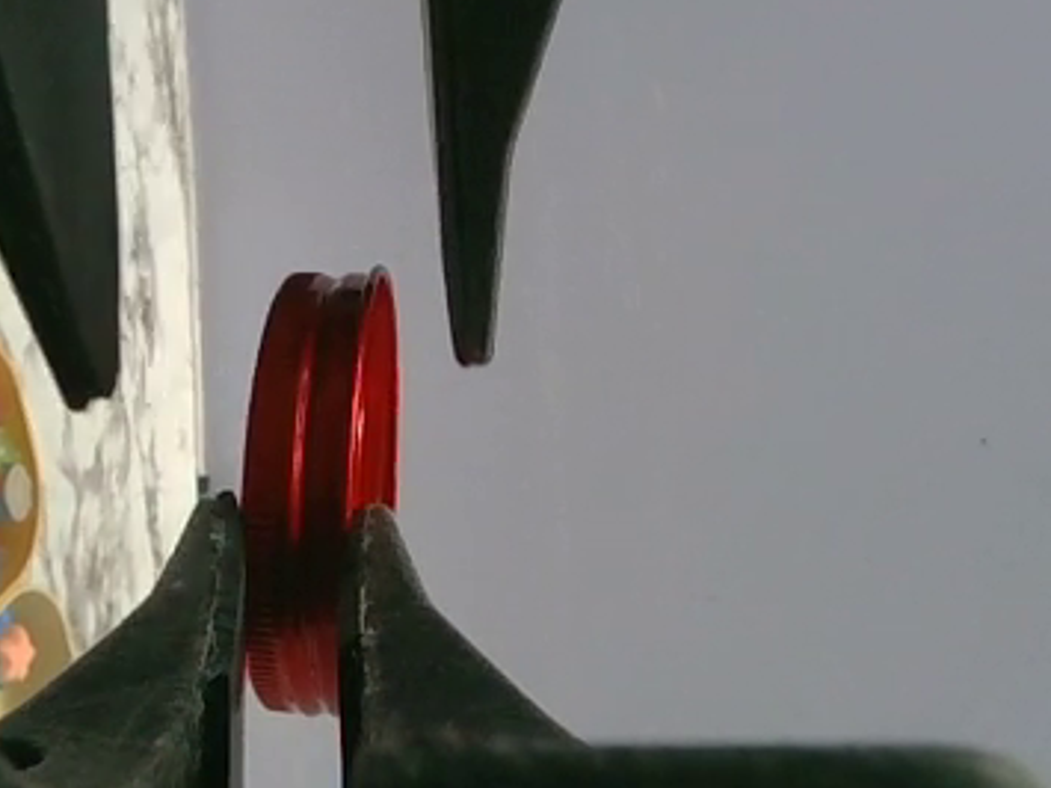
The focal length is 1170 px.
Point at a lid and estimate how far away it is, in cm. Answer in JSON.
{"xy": [318, 472], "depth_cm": 13.7}
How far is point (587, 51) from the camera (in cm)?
75.8
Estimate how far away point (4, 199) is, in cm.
14.2
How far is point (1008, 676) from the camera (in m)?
0.68
